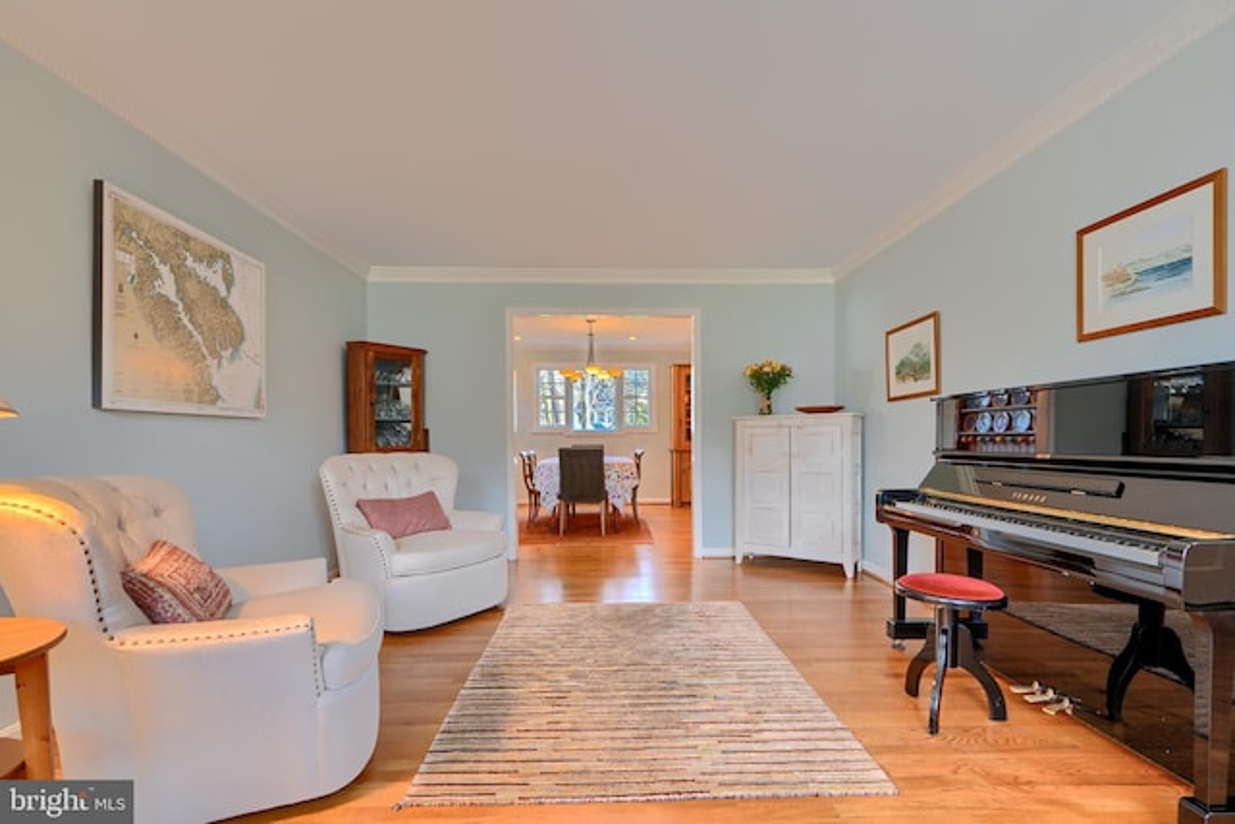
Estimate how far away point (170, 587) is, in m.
1.67
